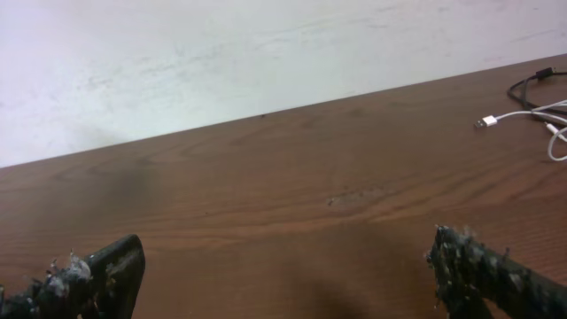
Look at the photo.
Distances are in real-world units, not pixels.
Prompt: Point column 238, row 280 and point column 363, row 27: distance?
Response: The direct distance between point column 238, row 280 and point column 363, row 27 works out to 48.2 cm.

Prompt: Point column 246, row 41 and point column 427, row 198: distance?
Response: The direct distance between point column 246, row 41 and point column 427, row 198 works out to 41.8 cm.

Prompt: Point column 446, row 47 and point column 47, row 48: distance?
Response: The direct distance between point column 446, row 47 and point column 47, row 48 works out to 77.7 cm.

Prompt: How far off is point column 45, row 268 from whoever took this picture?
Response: The z-distance from the camera to point column 45, row 268 is 36.4 cm.

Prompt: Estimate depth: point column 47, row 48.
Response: Relative to the camera, point column 47, row 48 sits at a depth of 55.8 cm.

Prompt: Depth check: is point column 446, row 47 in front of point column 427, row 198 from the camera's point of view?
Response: nope

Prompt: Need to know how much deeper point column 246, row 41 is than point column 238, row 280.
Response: Point column 246, row 41 is farther from the camera than point column 238, row 280 by 26.0 cm.

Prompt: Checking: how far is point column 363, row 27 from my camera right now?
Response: Point column 363, row 27 appears at a camera distance of 53.2 cm.

